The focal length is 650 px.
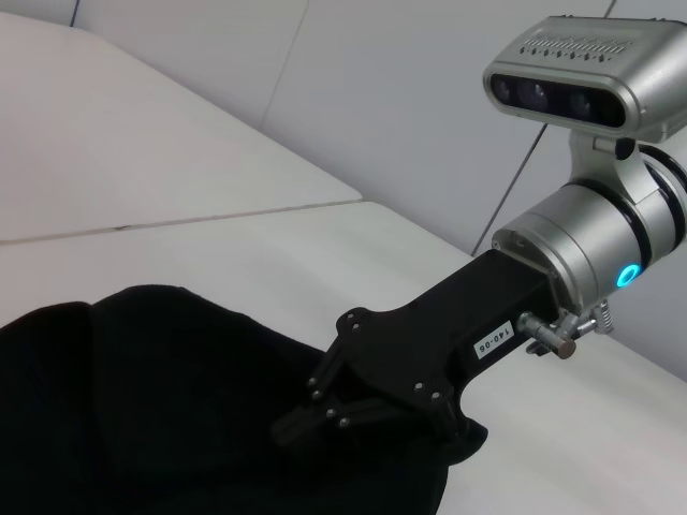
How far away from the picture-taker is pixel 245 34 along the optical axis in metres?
0.990

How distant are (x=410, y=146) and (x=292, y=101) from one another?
0.196m

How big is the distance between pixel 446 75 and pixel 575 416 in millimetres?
505

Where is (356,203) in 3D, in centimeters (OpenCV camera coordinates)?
(2.8, -7.9, 88.8)

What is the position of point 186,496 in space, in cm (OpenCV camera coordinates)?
(-6.6, 10.4, 29.1)

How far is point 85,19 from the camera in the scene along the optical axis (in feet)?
3.558

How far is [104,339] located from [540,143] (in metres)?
0.664

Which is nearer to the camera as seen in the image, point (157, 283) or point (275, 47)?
point (157, 283)

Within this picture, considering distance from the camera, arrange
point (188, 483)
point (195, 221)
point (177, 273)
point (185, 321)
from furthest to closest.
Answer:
point (195, 221), point (177, 273), point (185, 321), point (188, 483)

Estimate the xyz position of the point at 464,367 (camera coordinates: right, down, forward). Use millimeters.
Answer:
(62, 51, 316)

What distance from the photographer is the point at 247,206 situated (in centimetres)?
68.3

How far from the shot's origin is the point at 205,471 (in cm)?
30.6

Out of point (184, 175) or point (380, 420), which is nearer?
point (380, 420)

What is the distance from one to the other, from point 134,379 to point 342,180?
668 mm

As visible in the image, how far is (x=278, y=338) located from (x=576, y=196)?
19.8 centimetres

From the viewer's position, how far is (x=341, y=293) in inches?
23.06

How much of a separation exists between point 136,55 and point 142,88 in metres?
0.192

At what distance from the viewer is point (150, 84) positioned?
0.954 m

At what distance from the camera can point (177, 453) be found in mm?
308

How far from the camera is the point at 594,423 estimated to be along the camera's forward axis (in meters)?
0.566

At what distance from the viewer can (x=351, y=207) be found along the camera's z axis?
0.853m

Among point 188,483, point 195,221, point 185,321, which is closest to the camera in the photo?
point 188,483
